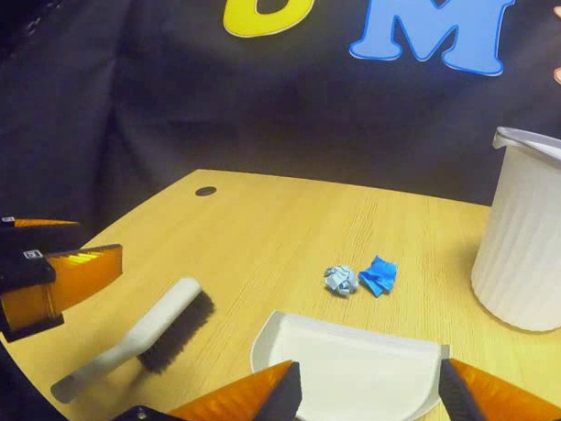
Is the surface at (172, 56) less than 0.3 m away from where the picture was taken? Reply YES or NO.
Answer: NO.
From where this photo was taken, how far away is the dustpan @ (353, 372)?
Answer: It's roughly 0.259 m from the lens.
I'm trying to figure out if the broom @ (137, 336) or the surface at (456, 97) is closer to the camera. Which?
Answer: The nearer one is the broom @ (137, 336).
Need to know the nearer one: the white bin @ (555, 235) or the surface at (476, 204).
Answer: It looks like the white bin @ (555, 235) is nearer.
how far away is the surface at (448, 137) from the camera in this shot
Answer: I'd say 0.570 m.
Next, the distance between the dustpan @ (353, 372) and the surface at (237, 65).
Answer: About 0.756 m.
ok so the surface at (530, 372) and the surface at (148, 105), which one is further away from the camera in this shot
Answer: The surface at (148, 105) is deeper.
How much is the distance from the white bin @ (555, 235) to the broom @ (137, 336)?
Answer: I get 0.460 m.
